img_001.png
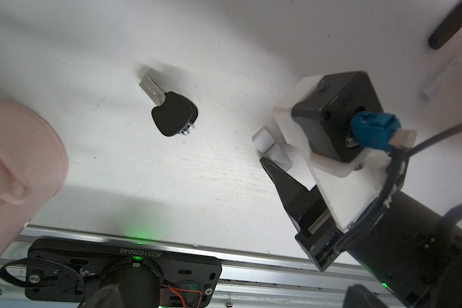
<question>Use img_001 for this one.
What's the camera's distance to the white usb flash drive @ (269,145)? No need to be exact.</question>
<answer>25 cm</answer>
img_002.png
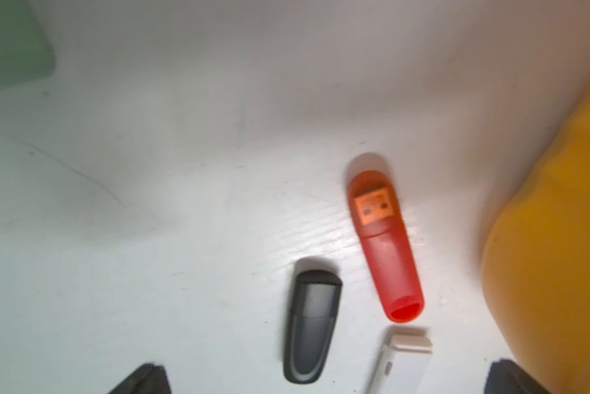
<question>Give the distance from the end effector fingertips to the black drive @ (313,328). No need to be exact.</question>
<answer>4 cm</answer>
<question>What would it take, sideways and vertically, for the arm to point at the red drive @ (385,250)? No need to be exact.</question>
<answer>right 2 cm, up 1 cm</answer>
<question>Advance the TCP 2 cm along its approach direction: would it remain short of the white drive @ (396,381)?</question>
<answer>yep</answer>
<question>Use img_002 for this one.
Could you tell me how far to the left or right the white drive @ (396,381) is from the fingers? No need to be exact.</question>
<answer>right 3 cm</answer>
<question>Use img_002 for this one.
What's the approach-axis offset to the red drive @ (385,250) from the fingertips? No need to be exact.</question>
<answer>4 cm</answer>
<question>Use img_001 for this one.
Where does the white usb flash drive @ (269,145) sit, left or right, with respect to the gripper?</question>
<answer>right</answer>
